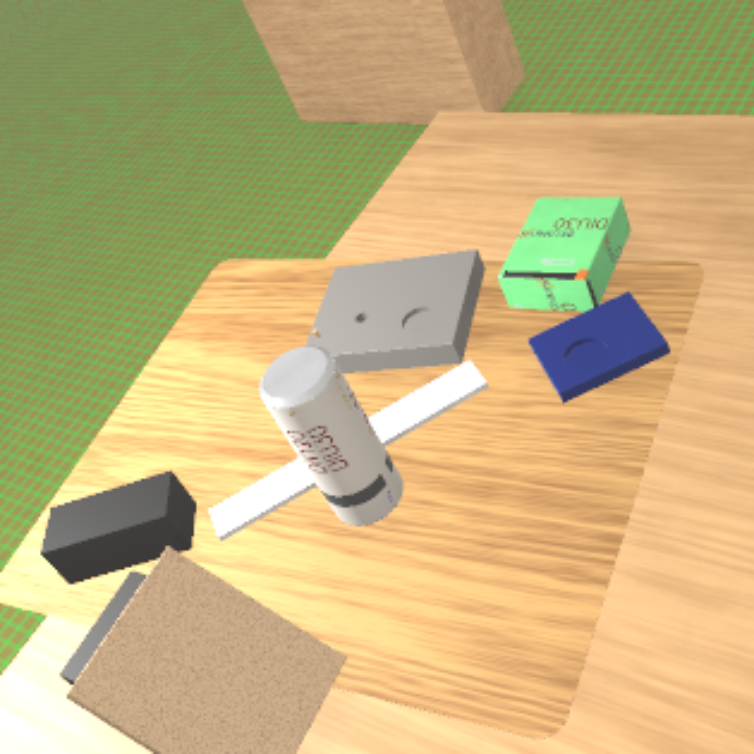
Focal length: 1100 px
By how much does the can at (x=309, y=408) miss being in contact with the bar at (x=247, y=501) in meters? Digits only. 0.011
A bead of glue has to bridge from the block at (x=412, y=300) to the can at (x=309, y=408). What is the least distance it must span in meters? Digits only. 0.099
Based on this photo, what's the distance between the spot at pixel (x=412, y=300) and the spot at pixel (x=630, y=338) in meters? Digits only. 0.187
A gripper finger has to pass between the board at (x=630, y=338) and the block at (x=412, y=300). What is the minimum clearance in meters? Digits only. 0.054
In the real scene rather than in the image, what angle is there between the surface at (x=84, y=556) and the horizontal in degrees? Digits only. 90
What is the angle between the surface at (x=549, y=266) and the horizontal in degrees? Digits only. 3
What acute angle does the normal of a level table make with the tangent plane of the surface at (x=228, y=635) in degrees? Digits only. 50
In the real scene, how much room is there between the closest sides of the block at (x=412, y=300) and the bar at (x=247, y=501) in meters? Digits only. 0.006
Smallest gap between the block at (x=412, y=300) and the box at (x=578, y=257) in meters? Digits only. 0.030
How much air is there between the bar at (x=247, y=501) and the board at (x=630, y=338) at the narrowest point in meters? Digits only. 0.042
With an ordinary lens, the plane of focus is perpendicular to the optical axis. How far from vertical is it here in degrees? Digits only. 41
